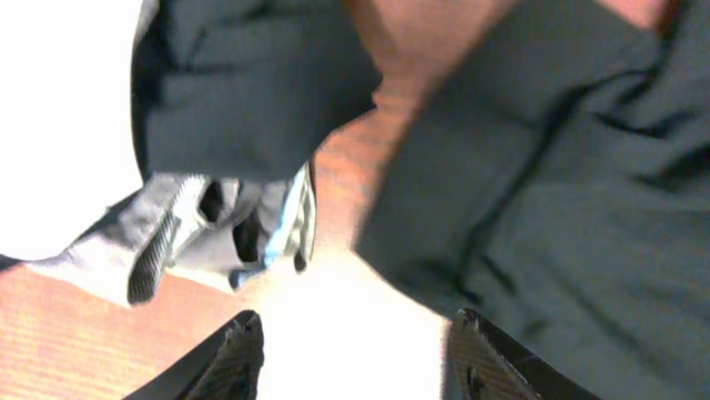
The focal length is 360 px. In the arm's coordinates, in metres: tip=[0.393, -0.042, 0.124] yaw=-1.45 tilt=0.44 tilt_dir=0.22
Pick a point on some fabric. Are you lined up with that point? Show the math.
Fabric: pixel (538, 226)
Spot straight below the gripper: (365, 250)
Gap right in the image ≈ 0.106 m
Gap up in the image ≈ 0.017 m
Image right, in the arm's axes = (cos(yaw), sin(yaw)) = (cos(-1.45), sin(-1.45)) = (0.121, -0.993)
Image up, in the arm's axes = (-sin(yaw), cos(yaw)) = (0.993, 0.121)
Move = gap right × image right + gap up × image up = 0.106 × (0.121, -0.993) + 0.017 × (0.993, 0.121) = (0.030, -0.103) m
Target = tip + move = (0.393, -0.042) + (0.030, -0.103) = (0.423, -0.145) m
Length of the move = √(0.030² + (-0.103)²) = 0.107 m
Lined up (within 0.02 m)? 0.107 ≥ 0.02, so no
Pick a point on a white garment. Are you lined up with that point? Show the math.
White garment: pixel (70, 173)
Spot straight below the gripper: (365, 250)
Gap right in the image ≈ -0.103 m
Gap up in the image ≈ 0.042 m
Image right, in the arm's axes = (cos(yaw), sin(yaw)) = (cos(-1.45), sin(-1.45)) = (0.121, -0.993)
Image up, in the arm's axes = (-sin(yaw), cos(yaw)) = (0.993, 0.121)
Move = gap right × image right + gap up × image up = -0.103 × (0.121, -0.993) + 0.042 × (0.993, 0.121) = (0.029, 0.107) m
Target = tip + move = (0.393, -0.042) + (0.029, 0.107) = (0.422, 0.065) m
Length of the move = √(0.029² + 0.107²) = 0.111 m
Lined up (within 0.02 m)? 0.111 ≥ 0.02, so no
